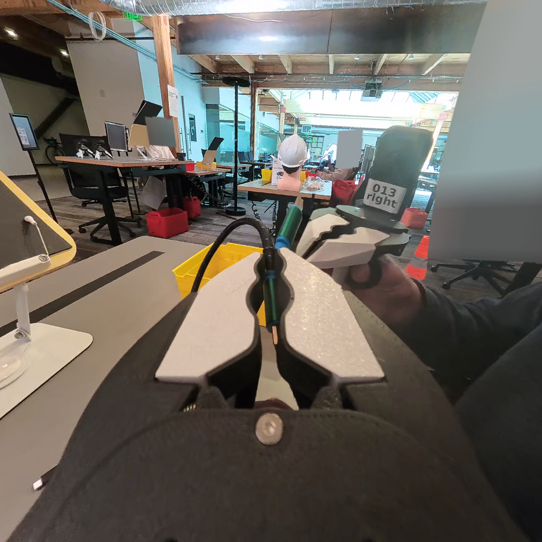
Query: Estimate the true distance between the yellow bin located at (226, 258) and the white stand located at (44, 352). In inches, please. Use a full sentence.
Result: The estimated distance from the white stand located at (44, 352) to the yellow bin located at (226, 258) is 17 in.
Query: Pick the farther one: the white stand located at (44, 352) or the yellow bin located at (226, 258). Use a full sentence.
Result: Of the white stand located at (44, 352) and the yellow bin located at (226, 258), the more remote from the camera is the yellow bin.
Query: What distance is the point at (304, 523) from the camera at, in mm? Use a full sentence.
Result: The point at (304, 523) sits 38 mm from the camera.
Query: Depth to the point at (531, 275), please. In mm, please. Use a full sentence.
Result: Looking through the camera, the point at (531, 275) is about 430 mm away.
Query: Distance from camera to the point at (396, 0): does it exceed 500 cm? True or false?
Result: False
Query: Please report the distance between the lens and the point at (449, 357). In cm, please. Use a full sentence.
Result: The point at (449, 357) sits 31 cm from the camera.
